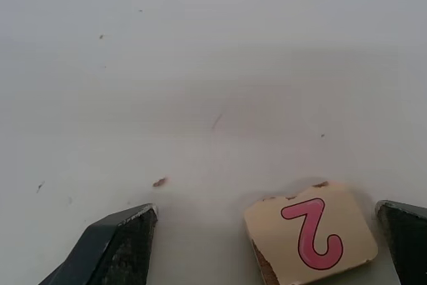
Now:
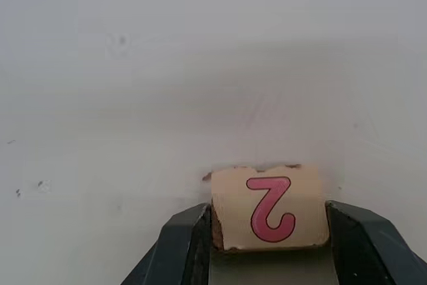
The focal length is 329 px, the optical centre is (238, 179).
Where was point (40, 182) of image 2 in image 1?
out of view
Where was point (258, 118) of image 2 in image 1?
[214, 127]
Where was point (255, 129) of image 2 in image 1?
[210, 138]
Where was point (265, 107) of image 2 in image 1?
[223, 116]
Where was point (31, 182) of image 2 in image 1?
out of view
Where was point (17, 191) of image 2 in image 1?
out of view
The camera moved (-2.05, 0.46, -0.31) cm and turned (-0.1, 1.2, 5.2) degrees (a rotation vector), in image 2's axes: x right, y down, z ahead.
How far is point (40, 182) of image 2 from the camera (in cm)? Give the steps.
In image 1: out of view, so can't triangulate
Depth: about 11.5 cm
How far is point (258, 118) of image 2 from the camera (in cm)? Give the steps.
In image 1: (214, 127)
Lens distortion: small
Corrected for the turn = (214, 127) rotated by (0.1, -1.2, -5.2) degrees = (202, 129)
Disparity in x = 202 - 258 = -56 px
Pixels from centre = 202 - 238 = -36 px
Depth = (focal length * move right - pixels from centre * move ahead) / disparity = (329 * (-2.05) - (-36) * (-0.31)) / (-56) = (-674.45 - 11.16) / (-56) = -685.61 / (-56) = 12.2 cm
